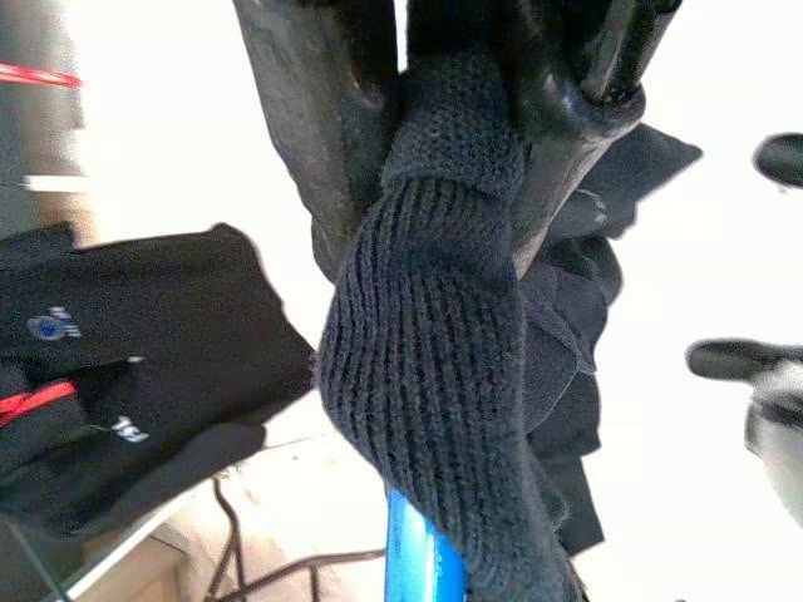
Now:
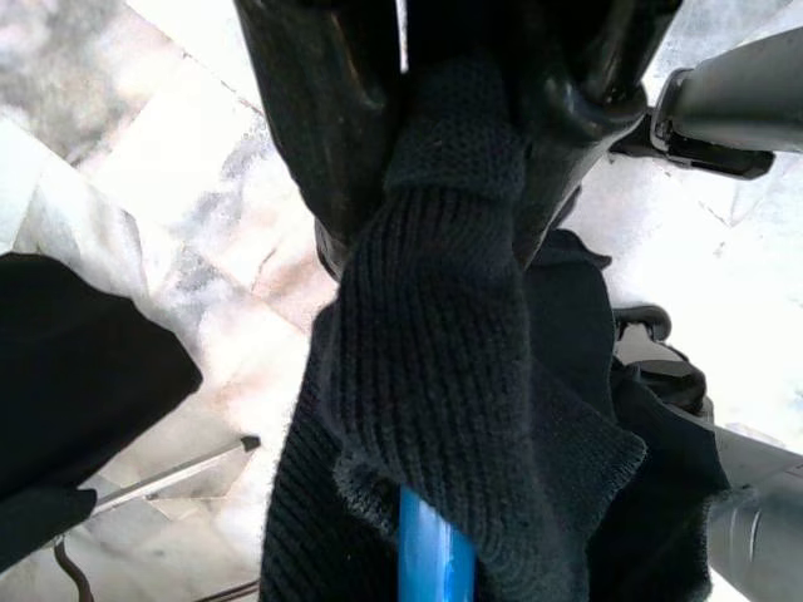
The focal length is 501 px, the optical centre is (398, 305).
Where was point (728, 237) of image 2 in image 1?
out of view
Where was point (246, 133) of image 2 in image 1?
hidden
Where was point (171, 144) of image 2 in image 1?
hidden
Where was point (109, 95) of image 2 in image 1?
hidden
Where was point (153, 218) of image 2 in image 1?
hidden
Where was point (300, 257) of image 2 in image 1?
hidden
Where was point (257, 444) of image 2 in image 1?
hidden
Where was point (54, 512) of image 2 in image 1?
[246, 438]
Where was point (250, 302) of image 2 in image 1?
hidden
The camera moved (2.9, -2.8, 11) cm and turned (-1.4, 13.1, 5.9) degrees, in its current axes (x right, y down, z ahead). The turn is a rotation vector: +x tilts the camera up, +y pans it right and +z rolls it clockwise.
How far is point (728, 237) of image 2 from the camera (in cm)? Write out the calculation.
In image 1: out of view, so can't triangulate
Estimated depth ≈ 72.7 cm
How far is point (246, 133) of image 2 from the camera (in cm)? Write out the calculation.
In image 1: hidden, so can't triangulate
Estimated depth ≈ 82.1 cm
